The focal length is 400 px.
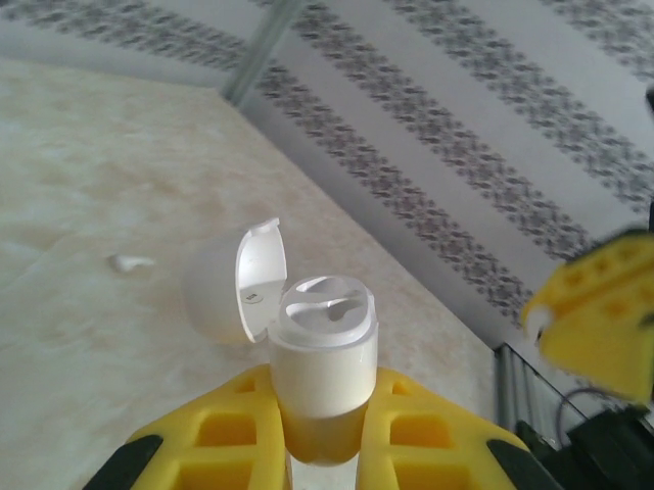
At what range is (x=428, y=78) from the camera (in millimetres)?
692

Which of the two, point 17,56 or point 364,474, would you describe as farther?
point 17,56

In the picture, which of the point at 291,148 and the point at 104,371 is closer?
the point at 104,371

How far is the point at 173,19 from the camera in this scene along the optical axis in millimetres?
594

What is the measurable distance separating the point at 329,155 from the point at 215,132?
246 millimetres

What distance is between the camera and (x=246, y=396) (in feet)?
0.249

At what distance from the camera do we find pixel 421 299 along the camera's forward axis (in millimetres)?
662

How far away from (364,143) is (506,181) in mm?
262

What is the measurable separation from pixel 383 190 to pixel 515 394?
1.358 ft

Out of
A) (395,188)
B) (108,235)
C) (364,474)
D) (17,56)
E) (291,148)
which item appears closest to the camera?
(364,474)

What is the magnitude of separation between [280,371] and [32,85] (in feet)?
1.674

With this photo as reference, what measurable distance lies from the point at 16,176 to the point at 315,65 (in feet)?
1.880

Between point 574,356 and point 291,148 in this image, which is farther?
point 291,148

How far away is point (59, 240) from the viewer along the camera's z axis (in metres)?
0.312

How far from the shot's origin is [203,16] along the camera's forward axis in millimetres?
635

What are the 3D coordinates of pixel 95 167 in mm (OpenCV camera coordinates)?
(-225, -81, 399)

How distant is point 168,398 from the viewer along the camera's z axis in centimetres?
27.6

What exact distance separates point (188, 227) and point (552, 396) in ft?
2.238

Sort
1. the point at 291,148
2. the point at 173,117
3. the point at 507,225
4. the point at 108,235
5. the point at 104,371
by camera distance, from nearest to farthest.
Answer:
the point at 104,371
the point at 108,235
the point at 173,117
the point at 507,225
the point at 291,148

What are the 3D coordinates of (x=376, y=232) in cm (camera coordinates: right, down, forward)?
(11.1, -3.2, 79.7)

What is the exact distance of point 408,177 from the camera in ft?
2.453

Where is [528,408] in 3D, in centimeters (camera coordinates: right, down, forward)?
(32.2, 24.8, 61.4)

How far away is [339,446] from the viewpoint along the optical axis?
7.7 centimetres
